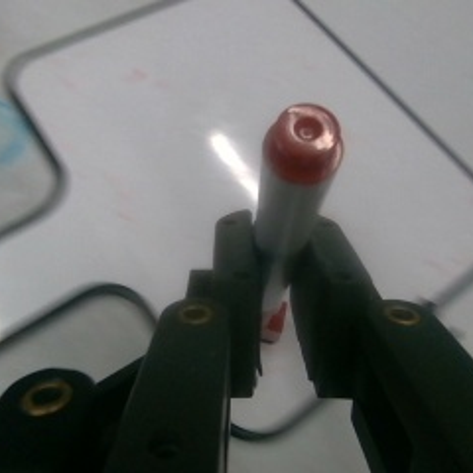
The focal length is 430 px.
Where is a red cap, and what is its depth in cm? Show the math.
Pixel: (304, 140)
Endpoints: (303, 105), (303, 184)
Span in the image = 184 - 105 = 79 px
Real span ≈ 1.3 cm
Distance from the camera = focal length * real span / span in the image = 430 * 1.3 / 79 = 7.1 cm
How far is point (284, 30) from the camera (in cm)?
23.1
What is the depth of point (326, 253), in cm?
8.6
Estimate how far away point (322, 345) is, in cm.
7.8
